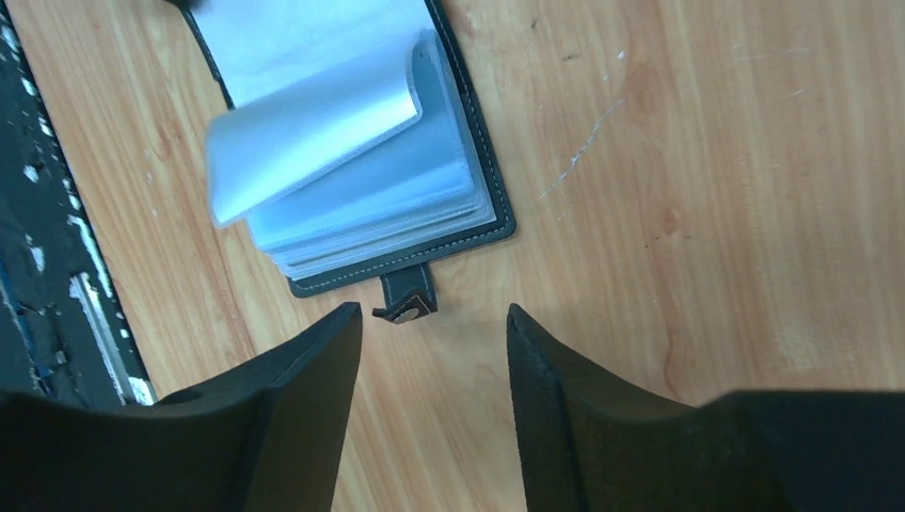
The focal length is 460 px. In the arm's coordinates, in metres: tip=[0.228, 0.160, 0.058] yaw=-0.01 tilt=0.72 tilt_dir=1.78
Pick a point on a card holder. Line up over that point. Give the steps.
Card holder: pixel (397, 266)
Spot straight below the gripper: (454, 282)
Error right in the picture ≈ -0.023 m
Error up in the picture ≈ 0.007 m
Picture right, in the arm's axes = (cos(yaw), sin(yaw)) = (cos(-0.01), sin(-0.01)) = (1.000, -0.010)
Picture up, in the arm's axes = (-sin(yaw), cos(yaw)) = (0.010, 1.000)
Move = error right · picture right + error up · picture up = -0.023 · (1.000, -0.010) + 0.007 · (0.010, 1.000) = (-0.023, 0.007) m
New position = tip + move = (0.228, 0.160) + (-0.023, 0.007) = (0.205, 0.167) m
Length of the move = √((-0.023)² + 0.007²) = 0.024 m
Lined up to begin with (within 0.02 m)? 0.024 ≥ 0.02, so no
